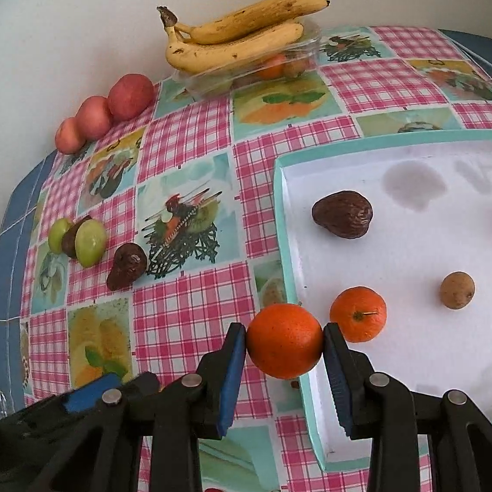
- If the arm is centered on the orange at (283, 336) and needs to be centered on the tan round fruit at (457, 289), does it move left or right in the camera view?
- right
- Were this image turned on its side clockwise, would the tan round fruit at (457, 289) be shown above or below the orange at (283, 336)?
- below
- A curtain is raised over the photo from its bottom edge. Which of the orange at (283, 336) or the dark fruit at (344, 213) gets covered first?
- the orange
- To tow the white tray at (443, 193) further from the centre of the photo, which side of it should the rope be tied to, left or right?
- right
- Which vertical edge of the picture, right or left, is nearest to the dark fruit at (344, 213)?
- right
